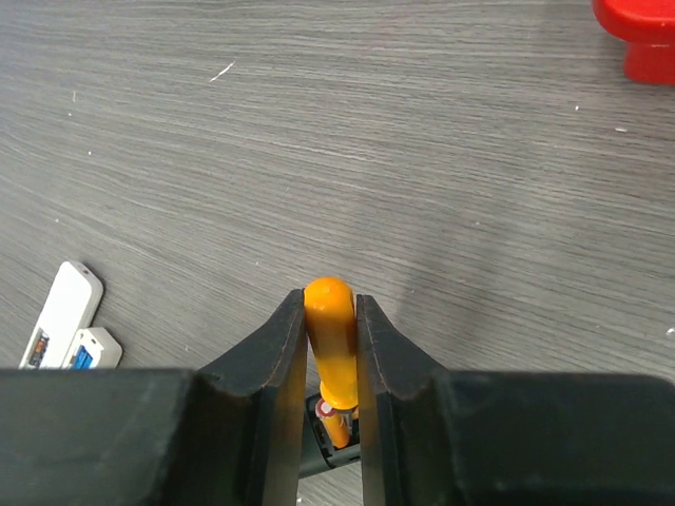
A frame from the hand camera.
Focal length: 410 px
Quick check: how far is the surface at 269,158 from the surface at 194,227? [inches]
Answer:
3.1 inches
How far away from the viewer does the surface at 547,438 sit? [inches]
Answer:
It's roughly 1.2 inches from the lens.
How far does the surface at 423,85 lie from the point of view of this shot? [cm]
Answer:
Depth: 23.1 centimeters.
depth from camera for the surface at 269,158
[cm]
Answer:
It's roughly 27.5 centimeters from the lens.
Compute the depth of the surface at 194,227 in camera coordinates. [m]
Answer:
0.301 meters or so.
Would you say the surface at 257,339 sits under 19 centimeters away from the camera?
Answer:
Yep.
